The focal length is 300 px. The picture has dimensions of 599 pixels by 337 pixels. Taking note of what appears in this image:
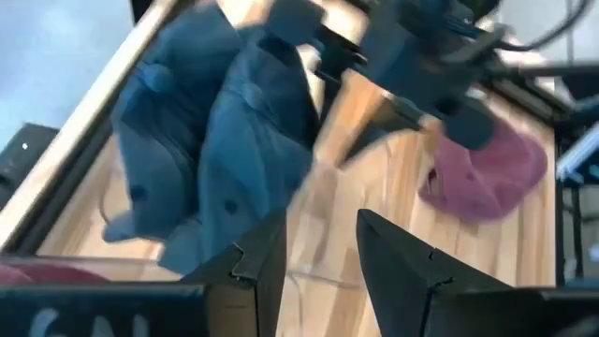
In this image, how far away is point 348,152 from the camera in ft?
0.885

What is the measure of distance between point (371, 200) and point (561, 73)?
435 millimetres

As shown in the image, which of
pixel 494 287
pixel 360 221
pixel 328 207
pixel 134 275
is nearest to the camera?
pixel 494 287

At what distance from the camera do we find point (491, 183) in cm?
46.0

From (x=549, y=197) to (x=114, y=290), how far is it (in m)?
0.748

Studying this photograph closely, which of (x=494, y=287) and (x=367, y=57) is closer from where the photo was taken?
(x=494, y=287)

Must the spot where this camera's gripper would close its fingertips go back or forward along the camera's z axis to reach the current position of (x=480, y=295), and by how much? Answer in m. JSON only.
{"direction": "back", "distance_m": 0.062}

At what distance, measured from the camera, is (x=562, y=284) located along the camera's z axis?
0.532 metres

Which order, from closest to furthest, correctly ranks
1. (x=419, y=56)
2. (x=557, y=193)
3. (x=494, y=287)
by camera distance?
(x=494, y=287) < (x=419, y=56) < (x=557, y=193)

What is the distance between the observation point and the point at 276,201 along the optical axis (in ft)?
0.634

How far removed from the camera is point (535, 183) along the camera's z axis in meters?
0.500

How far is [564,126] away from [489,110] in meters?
0.586

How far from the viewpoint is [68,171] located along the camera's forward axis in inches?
12.66

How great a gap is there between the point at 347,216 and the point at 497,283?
0.362 m

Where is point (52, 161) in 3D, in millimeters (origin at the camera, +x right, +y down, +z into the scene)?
(-262, -10, 315)

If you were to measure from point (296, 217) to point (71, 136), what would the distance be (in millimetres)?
272

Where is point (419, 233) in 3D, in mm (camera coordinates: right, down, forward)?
(178, 94, 454)

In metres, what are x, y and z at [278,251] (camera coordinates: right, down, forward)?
(-0.006, 0.021, 0.081)

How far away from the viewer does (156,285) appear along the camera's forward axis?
3.5 cm

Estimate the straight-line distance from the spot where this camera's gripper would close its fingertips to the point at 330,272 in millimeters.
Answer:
304

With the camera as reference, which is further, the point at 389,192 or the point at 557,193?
the point at 557,193

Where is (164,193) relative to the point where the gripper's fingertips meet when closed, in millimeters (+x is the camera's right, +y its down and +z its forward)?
(-98, -5, 84)

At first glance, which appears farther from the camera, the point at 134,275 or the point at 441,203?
the point at 441,203

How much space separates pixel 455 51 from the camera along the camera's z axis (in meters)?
0.176

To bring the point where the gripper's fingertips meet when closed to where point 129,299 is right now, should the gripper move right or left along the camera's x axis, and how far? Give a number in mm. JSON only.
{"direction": "left", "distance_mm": 29}

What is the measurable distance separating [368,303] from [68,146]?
15.81 inches

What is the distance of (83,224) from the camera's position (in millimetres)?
313
